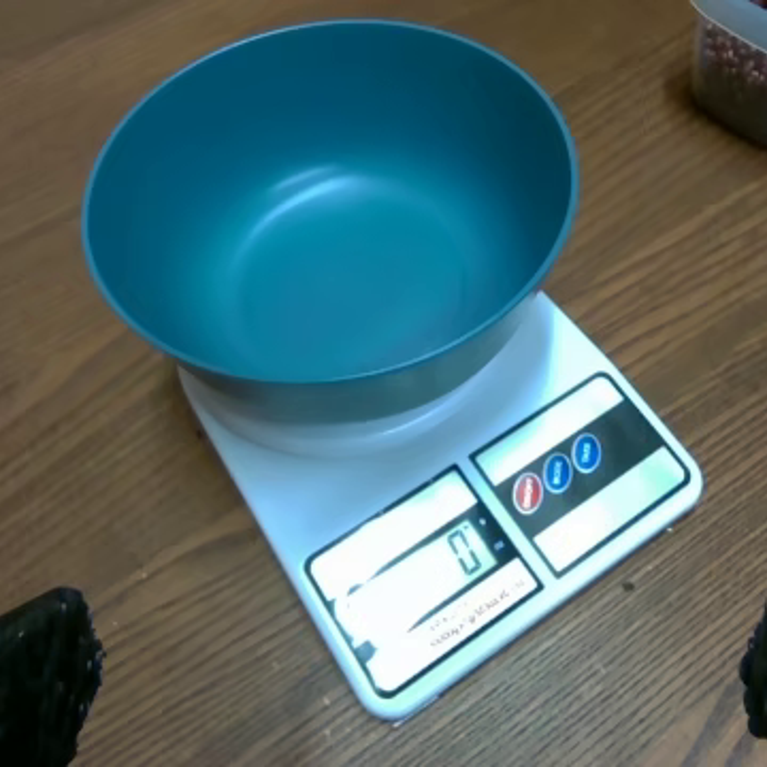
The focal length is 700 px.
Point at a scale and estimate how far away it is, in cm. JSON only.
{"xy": [446, 512], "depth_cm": 25.7}
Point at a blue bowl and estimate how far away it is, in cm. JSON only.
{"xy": [333, 194], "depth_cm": 31.2}
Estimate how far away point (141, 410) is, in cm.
30.9
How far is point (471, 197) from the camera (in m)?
0.297
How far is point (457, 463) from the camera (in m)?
0.266
